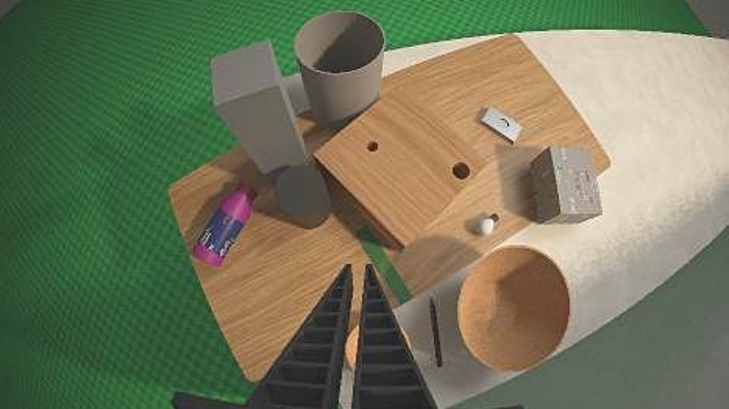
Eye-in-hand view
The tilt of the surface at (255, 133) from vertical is 0 deg.
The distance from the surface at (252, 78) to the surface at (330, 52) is 24 centimetres.
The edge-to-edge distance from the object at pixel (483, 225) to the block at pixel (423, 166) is 5 centimetres.
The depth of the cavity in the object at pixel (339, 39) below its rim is 14 centimetres.
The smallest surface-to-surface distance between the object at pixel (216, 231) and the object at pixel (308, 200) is 4 centimetres.
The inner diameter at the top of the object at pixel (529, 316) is 15 centimetres.
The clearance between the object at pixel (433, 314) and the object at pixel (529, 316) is 4 centimetres.
